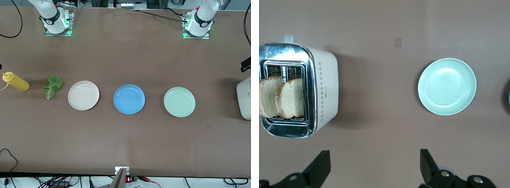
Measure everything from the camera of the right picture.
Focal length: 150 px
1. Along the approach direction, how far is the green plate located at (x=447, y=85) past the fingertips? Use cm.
Approx. 37.9 centimeters
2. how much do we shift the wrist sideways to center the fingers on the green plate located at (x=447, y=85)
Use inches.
Right: 9.0 inches
